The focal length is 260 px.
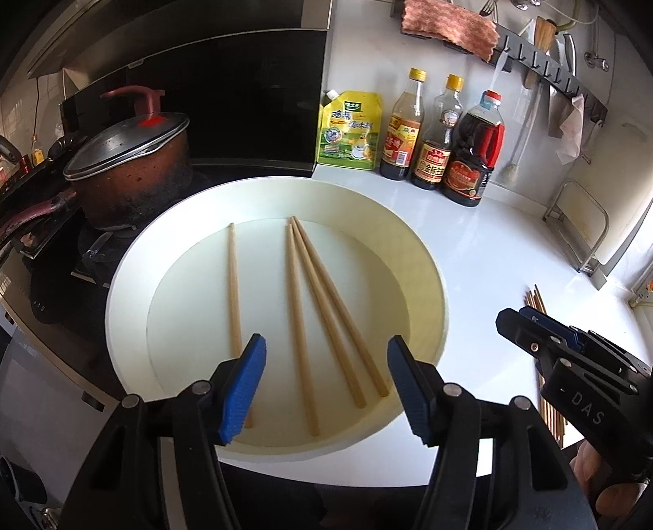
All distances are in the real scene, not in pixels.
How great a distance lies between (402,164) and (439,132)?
0.346 feet

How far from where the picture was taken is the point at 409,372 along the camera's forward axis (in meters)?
0.085

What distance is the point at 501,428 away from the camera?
55 mm

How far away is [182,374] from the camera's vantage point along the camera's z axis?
171mm

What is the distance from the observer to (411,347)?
0.205 metres

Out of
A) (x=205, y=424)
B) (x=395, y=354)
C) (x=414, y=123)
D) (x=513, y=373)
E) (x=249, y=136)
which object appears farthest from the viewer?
(x=249, y=136)

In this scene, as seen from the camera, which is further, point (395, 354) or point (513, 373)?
point (513, 373)

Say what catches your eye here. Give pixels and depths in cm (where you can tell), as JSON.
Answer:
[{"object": "lidded brown pot", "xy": [128, 171], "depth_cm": 20.0}, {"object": "green sauce pouch", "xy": [348, 130], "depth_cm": 48.6}, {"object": "round white basin", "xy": [133, 262], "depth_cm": 18.9}, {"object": "metal rack", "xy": [604, 224]}]

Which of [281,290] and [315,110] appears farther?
[315,110]

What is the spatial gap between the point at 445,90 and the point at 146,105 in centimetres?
51.4

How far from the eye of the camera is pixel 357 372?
0.193m

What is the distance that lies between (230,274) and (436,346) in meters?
0.205

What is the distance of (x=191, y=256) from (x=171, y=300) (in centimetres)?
6.3

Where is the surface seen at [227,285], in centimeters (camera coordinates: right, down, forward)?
(-10.0, 2.0, 24.2)

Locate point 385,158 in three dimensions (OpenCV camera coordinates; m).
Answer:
(0.121, -0.223, 0.488)

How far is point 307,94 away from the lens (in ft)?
1.293

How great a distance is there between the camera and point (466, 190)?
45.5 centimetres

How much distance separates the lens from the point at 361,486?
0.143 metres
